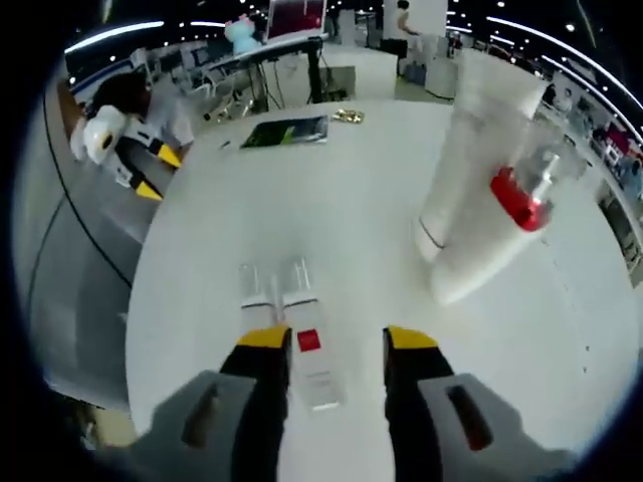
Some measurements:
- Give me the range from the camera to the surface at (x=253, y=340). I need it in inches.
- That's 3.4 inches.
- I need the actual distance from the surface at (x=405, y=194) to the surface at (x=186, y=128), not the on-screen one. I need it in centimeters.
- About 74.1 centimeters, straight-line.
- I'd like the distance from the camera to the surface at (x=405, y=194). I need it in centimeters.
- That's 25.2 centimeters.
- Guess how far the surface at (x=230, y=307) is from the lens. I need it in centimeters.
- Estimated at 17.4 centimeters.
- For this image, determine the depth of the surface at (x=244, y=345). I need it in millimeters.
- Looks like 81 millimeters.
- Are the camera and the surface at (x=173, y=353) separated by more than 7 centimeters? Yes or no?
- Yes
